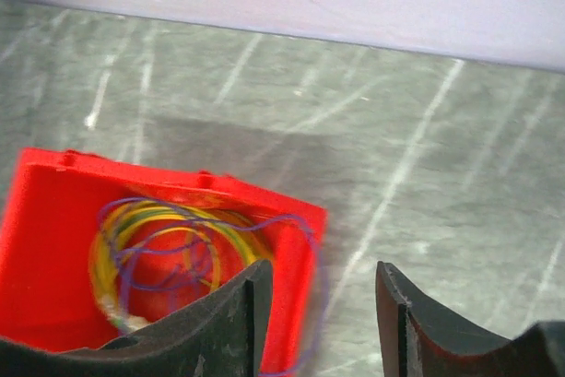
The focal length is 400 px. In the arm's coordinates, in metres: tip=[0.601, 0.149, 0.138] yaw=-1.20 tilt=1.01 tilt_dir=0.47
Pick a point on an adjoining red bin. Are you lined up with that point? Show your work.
Adjoining red bin: pixel (37, 309)
Going straight down, the gripper lands at: (362, 271)
Offset right in the image: about -0.202 m
Offset up in the image: about -0.023 m
Image right, in the arm's axes = (cos(yaw), sin(yaw)) = (cos(-1.20), sin(-1.20)) = (0.362, -0.932)
Image up, in the arm's axes = (-sin(yaw), cos(yaw)) = (0.932, 0.362)
Move = offset right * image right + offset up * image up = -0.202 * (0.362, -0.932) + (-0.023) * (0.932, 0.362) = (-0.095, 0.180) m
Target = tip + move = (0.601, 0.149) + (-0.095, 0.180) = (0.506, 0.329) m
Length of the move = sqrt((-0.095)^2 + 0.180^2) = 0.204 m
Lined up (within 0.02 m)? 0.204 >= 0.02, so no
